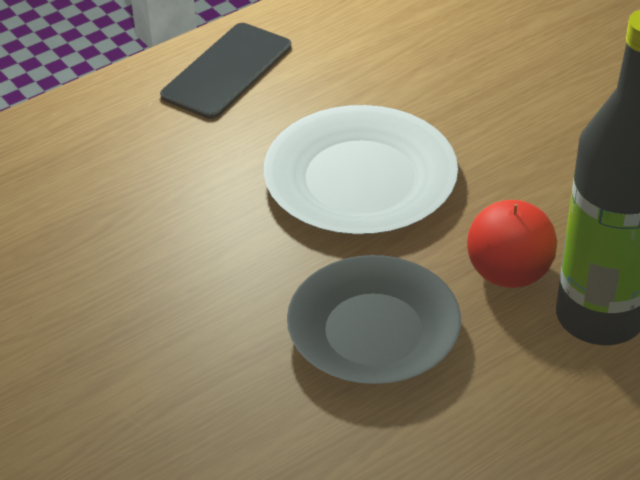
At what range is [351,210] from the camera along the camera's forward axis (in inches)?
50.75

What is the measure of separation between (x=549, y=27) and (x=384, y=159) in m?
0.281

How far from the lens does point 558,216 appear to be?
128.3 cm

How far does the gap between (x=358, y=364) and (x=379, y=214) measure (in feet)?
0.587

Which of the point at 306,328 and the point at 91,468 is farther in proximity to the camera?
the point at 306,328

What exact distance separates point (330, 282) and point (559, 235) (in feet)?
0.715

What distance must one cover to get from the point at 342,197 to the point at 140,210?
0.617 ft

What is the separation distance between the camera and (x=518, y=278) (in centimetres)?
118.3

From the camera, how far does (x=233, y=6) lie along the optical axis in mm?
2924

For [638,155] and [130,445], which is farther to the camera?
[130,445]

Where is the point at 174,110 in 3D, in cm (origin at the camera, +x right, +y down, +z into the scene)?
(-14.6, -13.0, 140.6)

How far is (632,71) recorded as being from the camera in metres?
1.004

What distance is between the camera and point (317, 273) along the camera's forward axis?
1211mm

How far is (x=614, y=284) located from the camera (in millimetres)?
1119

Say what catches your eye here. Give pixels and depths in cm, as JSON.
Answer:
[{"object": "plate", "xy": [360, 169], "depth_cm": 132.9}]

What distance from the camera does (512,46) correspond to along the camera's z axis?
147.0 cm

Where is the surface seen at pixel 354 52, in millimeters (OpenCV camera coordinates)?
(36, -196, 1468)

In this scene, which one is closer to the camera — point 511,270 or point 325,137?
point 511,270
